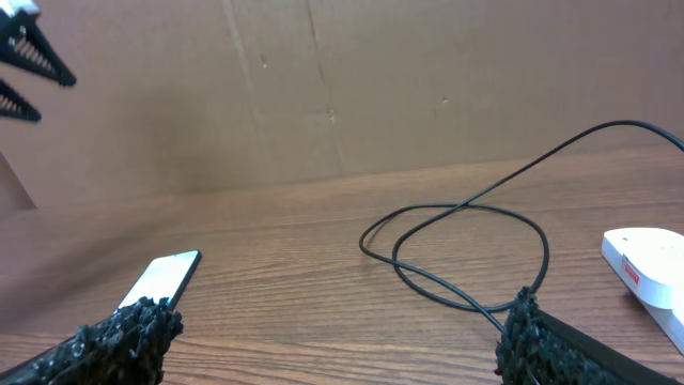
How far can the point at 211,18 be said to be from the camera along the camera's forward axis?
1.937 feet

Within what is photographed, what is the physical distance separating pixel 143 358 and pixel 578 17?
0.625 metres

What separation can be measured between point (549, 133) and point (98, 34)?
2.693 ft

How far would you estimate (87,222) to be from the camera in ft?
2.377

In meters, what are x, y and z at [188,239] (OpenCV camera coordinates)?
(-0.245, 0.078, 0.563)

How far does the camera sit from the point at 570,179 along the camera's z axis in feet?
1.596

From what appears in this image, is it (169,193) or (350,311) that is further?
(169,193)

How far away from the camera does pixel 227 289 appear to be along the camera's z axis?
42.1cm

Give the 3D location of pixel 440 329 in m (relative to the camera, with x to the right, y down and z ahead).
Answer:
(0.090, 0.123, 0.307)

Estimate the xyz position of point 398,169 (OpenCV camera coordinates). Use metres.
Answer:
(0.108, -0.039, 0.637)

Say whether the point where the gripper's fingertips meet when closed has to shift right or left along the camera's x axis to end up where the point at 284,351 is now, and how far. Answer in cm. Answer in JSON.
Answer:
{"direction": "left", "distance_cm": 5.0}

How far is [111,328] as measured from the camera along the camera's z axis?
0.072 meters

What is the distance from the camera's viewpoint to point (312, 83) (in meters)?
0.601

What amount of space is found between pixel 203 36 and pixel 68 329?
486 millimetres

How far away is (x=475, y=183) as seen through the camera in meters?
0.534

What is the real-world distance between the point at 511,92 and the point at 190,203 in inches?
24.30

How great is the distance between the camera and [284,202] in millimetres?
610

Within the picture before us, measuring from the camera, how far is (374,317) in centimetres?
33.6

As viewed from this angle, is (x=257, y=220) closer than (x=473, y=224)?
No

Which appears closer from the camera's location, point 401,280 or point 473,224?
point 401,280

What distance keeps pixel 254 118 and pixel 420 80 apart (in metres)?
0.306

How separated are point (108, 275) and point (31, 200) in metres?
0.590

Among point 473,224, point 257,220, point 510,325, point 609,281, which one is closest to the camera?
point 510,325

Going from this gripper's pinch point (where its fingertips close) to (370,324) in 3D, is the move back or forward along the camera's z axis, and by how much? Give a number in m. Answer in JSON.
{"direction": "forward", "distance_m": 0.234}

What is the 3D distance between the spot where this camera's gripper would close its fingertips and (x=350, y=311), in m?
0.268

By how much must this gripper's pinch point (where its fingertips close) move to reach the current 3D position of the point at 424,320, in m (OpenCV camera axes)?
(0.079, 0.085, 0.225)

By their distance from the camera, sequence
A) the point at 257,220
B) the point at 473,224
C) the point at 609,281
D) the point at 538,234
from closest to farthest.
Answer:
the point at 609,281 → the point at 538,234 → the point at 473,224 → the point at 257,220
